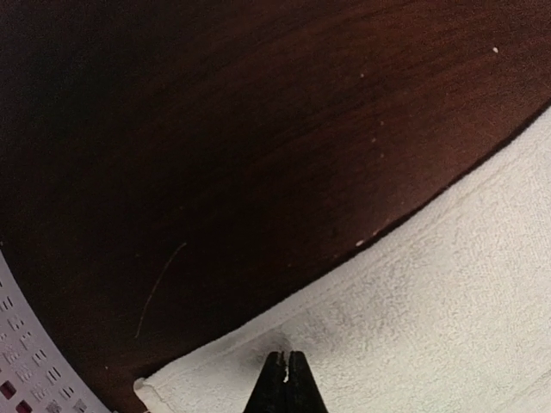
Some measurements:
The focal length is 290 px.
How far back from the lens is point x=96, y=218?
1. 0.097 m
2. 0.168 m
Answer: 1
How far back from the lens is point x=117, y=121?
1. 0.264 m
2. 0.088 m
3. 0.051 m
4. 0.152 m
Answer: 2
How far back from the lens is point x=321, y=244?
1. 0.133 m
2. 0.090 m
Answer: 2
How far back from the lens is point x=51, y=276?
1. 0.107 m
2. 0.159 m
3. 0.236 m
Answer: 1
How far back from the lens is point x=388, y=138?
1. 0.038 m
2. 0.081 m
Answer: 2
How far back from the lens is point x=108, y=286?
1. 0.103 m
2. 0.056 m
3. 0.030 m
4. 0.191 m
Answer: 1
